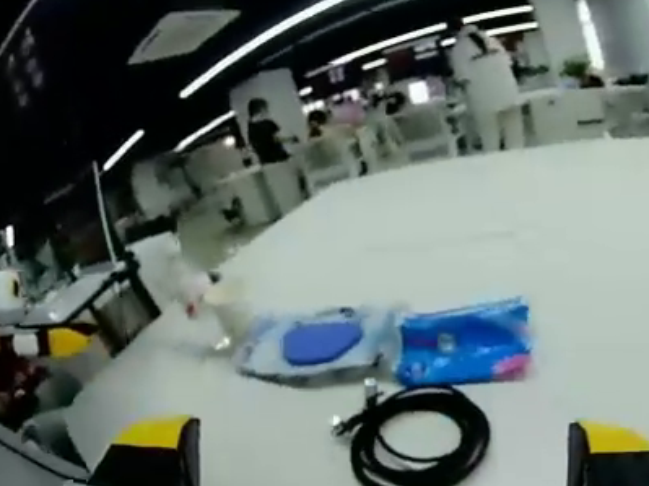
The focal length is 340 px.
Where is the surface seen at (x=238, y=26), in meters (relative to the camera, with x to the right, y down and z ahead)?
(-1.205, -2.766, 3.710)

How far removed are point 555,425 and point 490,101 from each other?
2.709 m

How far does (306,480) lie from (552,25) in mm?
6370

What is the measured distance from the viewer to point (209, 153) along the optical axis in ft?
17.580

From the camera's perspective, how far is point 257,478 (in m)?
0.252

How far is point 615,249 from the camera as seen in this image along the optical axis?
1.088 feet

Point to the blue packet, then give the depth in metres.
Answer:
[467, 338], 0.298 metres

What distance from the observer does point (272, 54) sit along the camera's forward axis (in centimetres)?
521.9

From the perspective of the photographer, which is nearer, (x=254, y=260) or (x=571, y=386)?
(x=571, y=386)

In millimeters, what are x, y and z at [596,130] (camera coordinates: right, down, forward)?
(2474, -1116, 2353)

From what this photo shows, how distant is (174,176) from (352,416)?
561.3cm

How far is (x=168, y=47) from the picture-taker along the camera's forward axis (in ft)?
9.433

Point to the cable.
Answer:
(415,438)

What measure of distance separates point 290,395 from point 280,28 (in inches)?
176.76

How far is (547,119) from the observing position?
2.486 metres

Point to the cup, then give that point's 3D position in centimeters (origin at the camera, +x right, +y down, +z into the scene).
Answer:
(228,312), at (-12.8, 9.0, 43.4)

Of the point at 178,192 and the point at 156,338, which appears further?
the point at 178,192

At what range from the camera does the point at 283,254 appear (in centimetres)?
78.9

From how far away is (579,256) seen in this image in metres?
0.356

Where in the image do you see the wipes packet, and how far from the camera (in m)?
(311, 342), 0.403 m

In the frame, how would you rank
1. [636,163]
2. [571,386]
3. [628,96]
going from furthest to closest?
[628,96]
[636,163]
[571,386]
